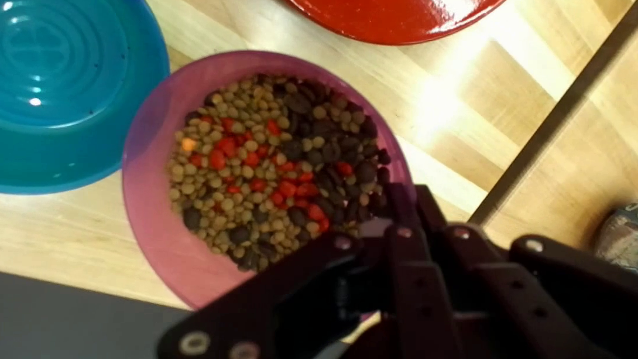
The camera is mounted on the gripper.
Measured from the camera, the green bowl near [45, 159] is 0.219 m away.
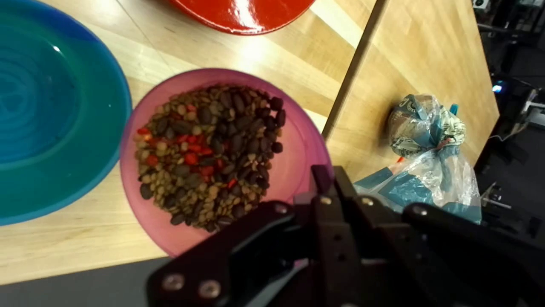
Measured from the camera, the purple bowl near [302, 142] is 0.185 m away.
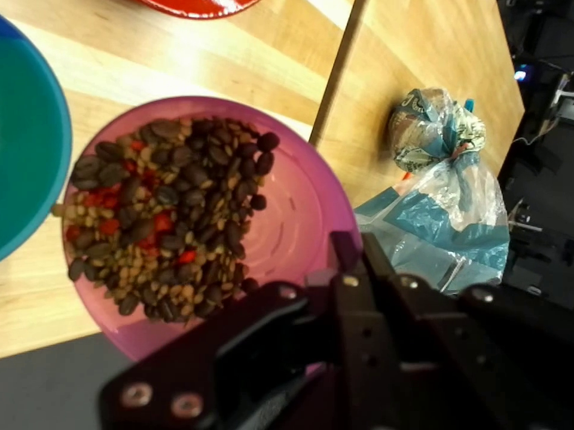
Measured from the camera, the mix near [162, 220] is 0.179 m away.
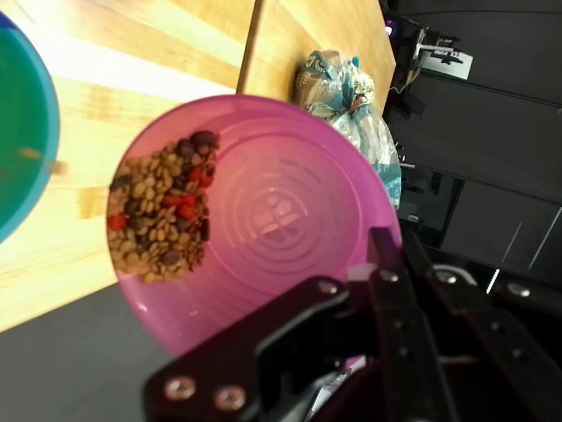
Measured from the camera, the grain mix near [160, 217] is 0.180 m away.
